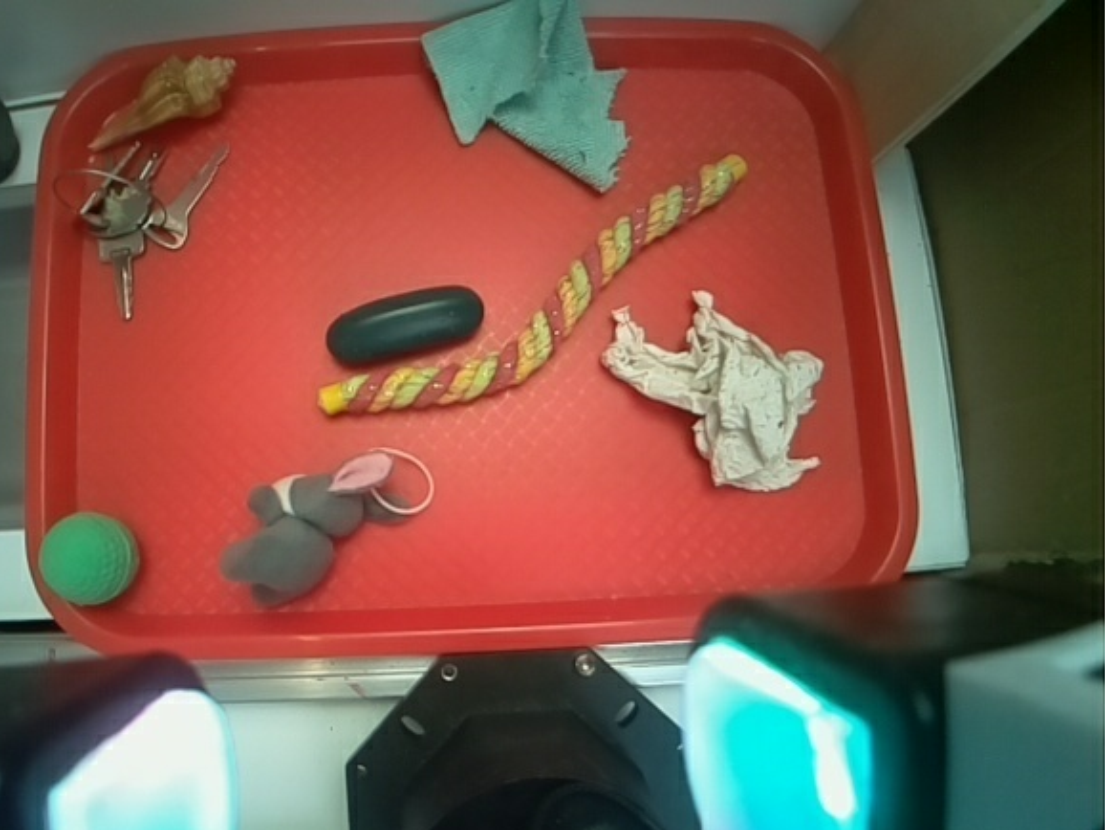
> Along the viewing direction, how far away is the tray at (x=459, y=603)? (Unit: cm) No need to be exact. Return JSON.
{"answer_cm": 29}
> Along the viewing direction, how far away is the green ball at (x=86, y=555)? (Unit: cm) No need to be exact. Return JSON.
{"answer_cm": 26}
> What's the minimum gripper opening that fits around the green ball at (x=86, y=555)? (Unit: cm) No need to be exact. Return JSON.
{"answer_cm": 4}
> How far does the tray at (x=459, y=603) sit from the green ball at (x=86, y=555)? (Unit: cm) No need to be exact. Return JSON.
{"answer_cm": 16}
